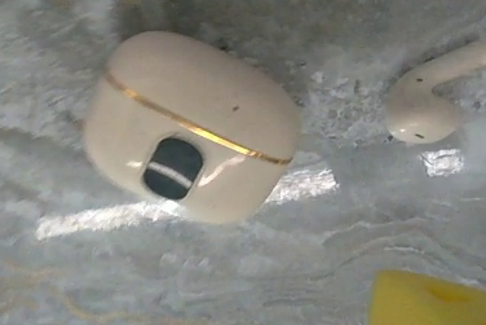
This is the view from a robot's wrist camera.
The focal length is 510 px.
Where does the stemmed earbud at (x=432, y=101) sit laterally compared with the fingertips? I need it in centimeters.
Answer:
Right by 6 centimeters.
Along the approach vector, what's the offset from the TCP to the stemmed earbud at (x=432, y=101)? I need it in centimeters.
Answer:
4 centimeters.
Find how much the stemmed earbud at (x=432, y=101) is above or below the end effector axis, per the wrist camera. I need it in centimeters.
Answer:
Up by 2 centimeters.
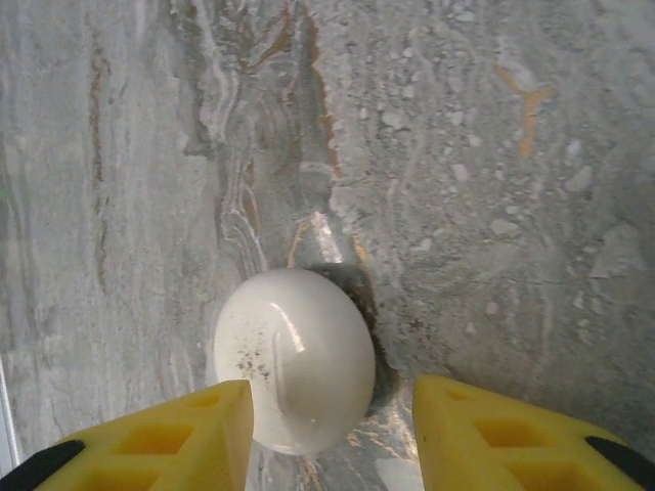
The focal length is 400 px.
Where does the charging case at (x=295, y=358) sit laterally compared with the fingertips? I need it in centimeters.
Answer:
Left by 1 centimeter.
